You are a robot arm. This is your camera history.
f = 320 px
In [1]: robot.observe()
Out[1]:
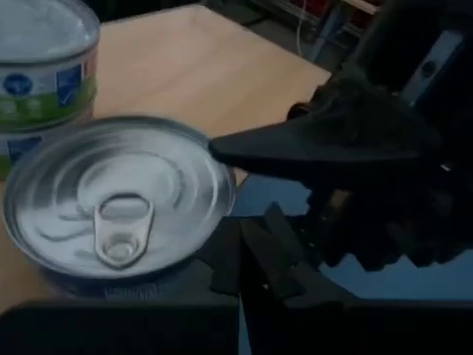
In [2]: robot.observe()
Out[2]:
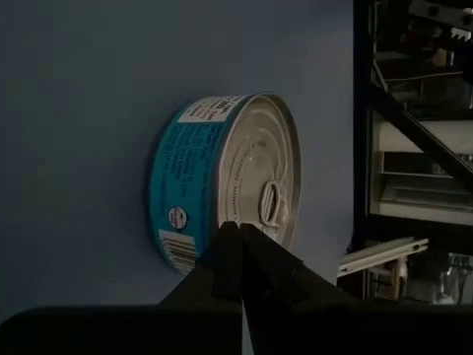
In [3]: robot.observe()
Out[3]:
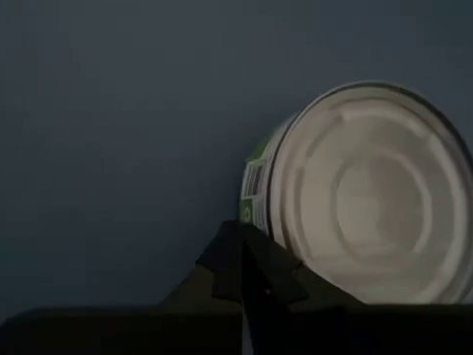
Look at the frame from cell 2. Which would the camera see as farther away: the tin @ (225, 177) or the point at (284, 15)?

Seen from the camera, of the tin @ (225, 177) and the point at (284, 15) the further one is the point at (284, 15).

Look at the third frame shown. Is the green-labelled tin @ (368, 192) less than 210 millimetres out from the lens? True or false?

True

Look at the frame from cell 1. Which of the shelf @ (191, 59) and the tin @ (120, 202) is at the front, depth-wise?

Of the shelf @ (191, 59) and the tin @ (120, 202), the camera is closer to the tin.

